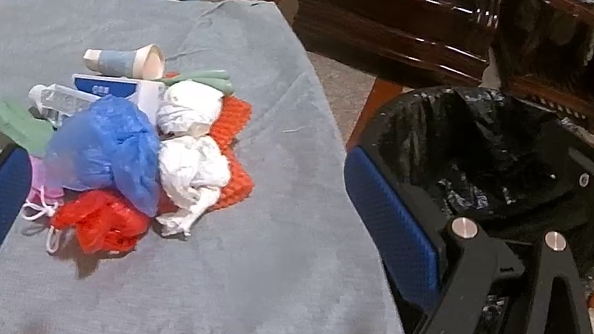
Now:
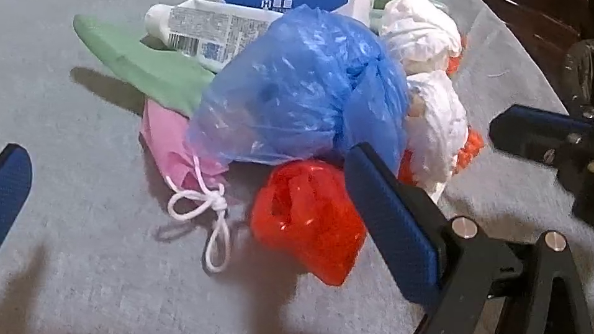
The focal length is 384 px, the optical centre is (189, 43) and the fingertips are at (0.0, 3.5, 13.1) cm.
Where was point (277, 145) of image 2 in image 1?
[82, 180]
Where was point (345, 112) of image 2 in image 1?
[112, 164]
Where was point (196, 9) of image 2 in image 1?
[56, 92]
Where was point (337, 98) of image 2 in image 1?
[109, 155]
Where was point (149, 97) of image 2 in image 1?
[24, 148]
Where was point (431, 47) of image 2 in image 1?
[183, 123]
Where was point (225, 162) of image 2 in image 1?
[60, 189]
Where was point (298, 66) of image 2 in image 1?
[87, 136]
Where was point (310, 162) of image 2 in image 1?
[98, 191]
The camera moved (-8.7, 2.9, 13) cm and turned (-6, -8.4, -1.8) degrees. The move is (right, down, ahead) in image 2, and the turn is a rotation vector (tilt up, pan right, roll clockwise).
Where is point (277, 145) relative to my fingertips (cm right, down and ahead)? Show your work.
In image 1: (82, 180)
Lens distortion: too large to triangulate
Estimated depth ~ 16.4 cm
Right of the camera ~ 3.9 cm
Down from the camera ~ 4.5 cm
From the fingertips = (right, down, depth) - fingertips = (3.9, 4.5, 16.4) - (0.0, 3.5, 13.1) = (3.9, 1.0, 3.3) cm
Between the fingers? no
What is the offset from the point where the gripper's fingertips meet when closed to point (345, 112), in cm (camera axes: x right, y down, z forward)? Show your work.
In image 1: (112, 164)
Lens distortion: too large to triangulate
Estimated depth ~ 15.6 cm
Right of the camera ~ 6.8 cm
Down from the camera ~ 3.0 cm
From the fingertips = (right, down, depth) - fingertips = (6.8, 3.0, 15.6) - (0.0, 3.5, 13.1) = (6.8, -0.5, 2.5) cm
Between the fingers? no
